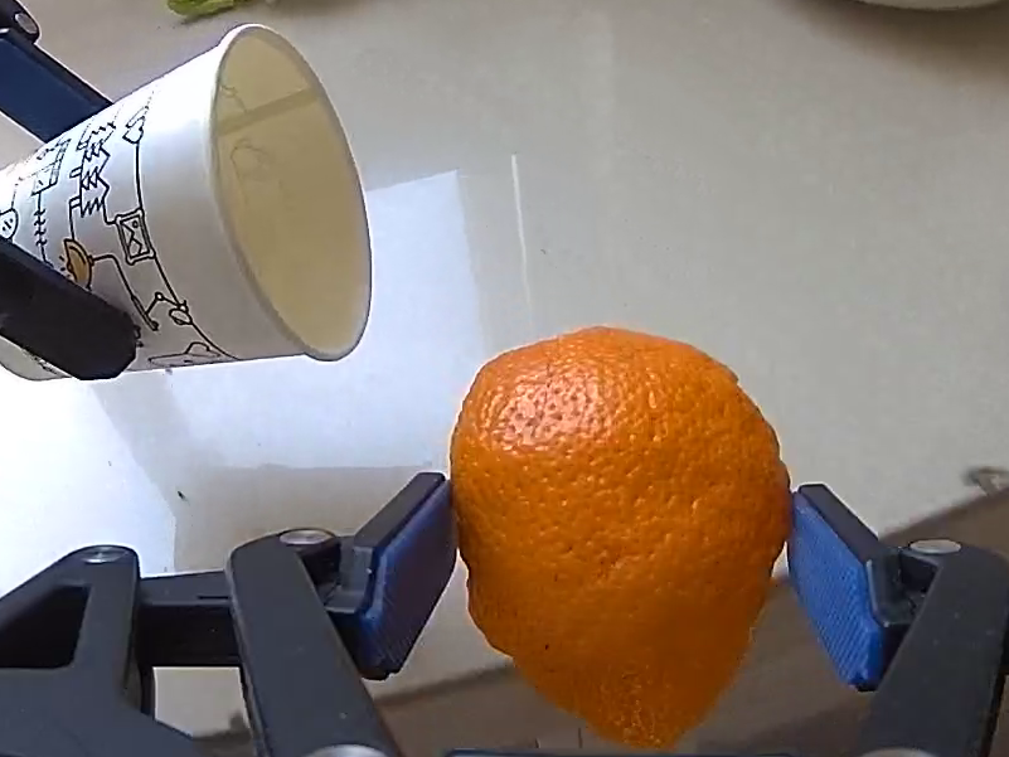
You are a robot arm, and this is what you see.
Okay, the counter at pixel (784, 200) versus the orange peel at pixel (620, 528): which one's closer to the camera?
the orange peel

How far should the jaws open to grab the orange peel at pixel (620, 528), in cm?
Something like 4.9 cm.

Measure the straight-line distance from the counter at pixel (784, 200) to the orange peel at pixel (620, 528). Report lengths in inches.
About 8.0 in.

